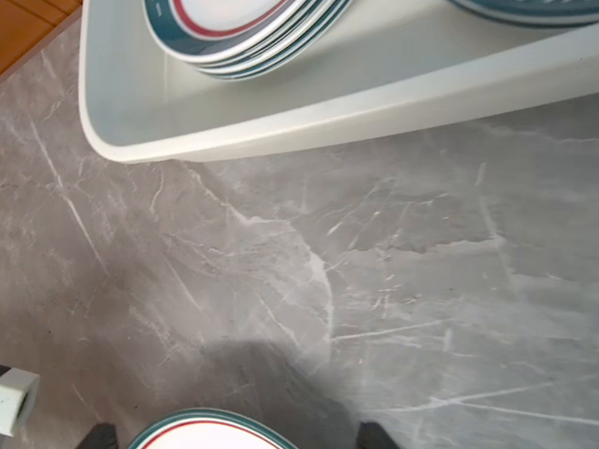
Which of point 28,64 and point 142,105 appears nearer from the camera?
point 142,105

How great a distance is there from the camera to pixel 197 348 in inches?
12.22

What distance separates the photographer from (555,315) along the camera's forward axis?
0.208 m

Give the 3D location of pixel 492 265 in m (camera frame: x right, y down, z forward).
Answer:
(0.094, 0.019, 0.223)

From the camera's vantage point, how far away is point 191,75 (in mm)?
343

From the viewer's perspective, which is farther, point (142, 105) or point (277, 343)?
point (142, 105)

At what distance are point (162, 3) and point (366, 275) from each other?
0.251 metres

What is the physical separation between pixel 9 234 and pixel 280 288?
1.467 ft

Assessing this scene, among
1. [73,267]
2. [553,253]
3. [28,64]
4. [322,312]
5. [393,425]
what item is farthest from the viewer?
[28,64]

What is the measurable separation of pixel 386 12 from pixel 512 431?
0.747 ft

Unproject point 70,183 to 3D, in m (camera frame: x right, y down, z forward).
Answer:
(-0.271, -0.046, 0.440)

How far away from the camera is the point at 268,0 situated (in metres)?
0.276

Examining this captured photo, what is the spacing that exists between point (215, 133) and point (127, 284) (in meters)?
0.223

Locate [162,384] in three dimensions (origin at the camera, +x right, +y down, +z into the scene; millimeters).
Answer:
(-115, 124, 324)

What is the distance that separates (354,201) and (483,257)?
76 millimetres

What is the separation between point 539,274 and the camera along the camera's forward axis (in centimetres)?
21.3

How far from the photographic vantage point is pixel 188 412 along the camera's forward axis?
24.6 centimetres

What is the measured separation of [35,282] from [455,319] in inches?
18.26

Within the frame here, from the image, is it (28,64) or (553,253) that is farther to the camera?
(28,64)

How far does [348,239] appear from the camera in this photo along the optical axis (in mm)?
262

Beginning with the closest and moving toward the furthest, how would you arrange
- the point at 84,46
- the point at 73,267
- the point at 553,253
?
1. the point at 553,253
2. the point at 84,46
3. the point at 73,267

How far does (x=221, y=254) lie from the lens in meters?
0.310

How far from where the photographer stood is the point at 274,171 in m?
0.297
